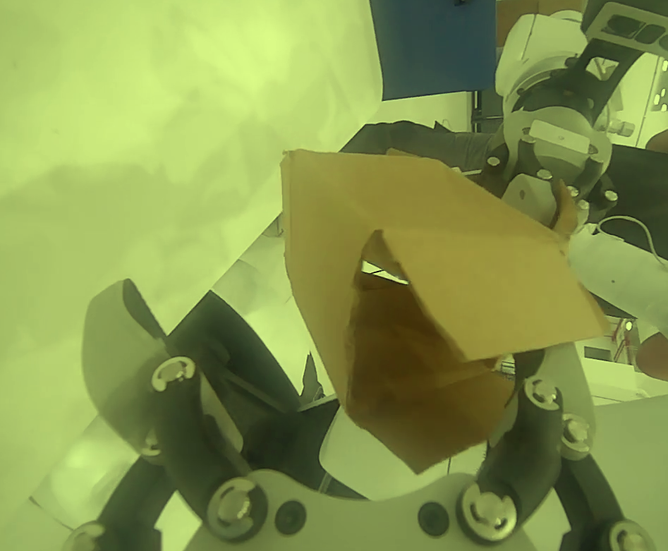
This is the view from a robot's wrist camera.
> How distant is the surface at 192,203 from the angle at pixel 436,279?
25.9 centimeters or so.
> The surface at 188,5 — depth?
It's 26.7 centimeters away.
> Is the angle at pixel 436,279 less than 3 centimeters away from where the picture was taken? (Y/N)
N
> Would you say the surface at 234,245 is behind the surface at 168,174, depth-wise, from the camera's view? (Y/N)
Y
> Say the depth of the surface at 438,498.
About 5.9 centimeters.
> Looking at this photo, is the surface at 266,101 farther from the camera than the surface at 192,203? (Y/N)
Y
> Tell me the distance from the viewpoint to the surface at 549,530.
29.4 centimeters.
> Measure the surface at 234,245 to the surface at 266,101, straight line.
Roughly 15.1 centimeters in a straight line.
